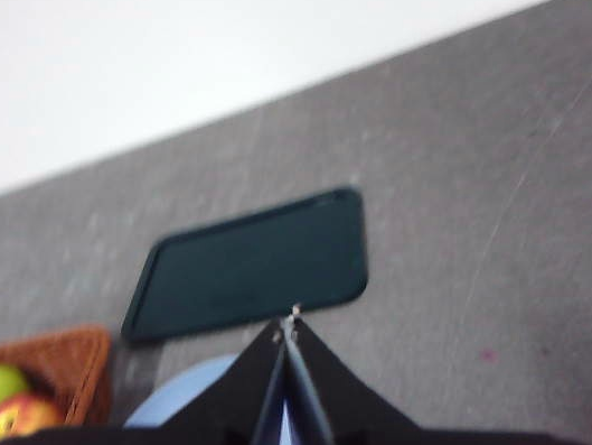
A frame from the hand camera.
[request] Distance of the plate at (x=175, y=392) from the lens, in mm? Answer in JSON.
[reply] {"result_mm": 428}
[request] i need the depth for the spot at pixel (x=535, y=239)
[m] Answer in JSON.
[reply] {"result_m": 0.426}
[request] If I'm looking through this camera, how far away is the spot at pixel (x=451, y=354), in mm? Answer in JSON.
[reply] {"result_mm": 381}
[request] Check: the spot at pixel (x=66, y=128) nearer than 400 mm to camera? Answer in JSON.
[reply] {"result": false}
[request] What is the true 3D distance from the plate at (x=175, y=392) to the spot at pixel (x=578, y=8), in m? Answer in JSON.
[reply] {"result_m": 0.656}
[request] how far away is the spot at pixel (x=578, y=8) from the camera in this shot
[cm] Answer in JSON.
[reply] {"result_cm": 64.8}
